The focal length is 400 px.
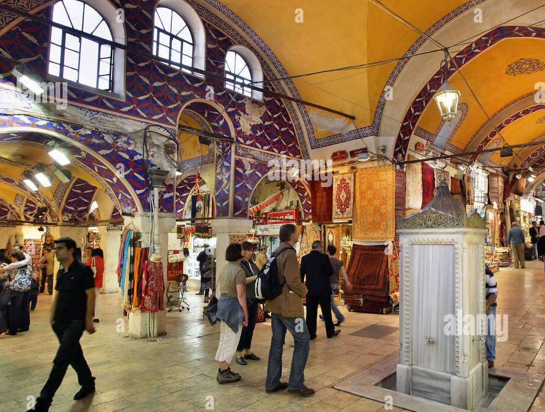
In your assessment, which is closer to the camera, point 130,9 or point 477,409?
point 477,409

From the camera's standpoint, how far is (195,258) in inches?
703

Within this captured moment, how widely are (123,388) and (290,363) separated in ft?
6.41

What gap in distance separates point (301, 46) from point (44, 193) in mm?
9270

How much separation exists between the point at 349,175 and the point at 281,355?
7049mm

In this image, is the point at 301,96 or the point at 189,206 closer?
the point at 301,96

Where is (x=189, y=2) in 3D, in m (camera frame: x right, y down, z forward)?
(-1.75, -4.37, 8.64)

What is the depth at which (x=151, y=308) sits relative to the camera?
278 inches

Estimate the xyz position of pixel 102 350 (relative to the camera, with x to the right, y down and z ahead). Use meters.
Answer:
(-2.51, 2.16, 6.18)

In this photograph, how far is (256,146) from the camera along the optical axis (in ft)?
31.8

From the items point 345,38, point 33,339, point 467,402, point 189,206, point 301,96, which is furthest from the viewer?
point 189,206

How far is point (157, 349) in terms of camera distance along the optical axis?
619cm

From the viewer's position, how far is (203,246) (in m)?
17.3

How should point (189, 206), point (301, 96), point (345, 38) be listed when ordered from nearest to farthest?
1. point (345, 38)
2. point (301, 96)
3. point (189, 206)

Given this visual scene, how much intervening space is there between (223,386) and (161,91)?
5808 millimetres

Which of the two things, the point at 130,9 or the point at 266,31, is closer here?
the point at 130,9

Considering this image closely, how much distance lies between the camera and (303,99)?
34.6ft

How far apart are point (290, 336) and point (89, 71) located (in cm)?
595

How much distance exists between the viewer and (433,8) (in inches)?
316

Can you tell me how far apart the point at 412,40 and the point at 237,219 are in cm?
564

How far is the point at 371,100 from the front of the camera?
31.5 ft

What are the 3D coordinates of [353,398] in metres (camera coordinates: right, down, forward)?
(0.81, 1.89, 3.92)

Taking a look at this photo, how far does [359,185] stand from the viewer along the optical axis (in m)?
10.2
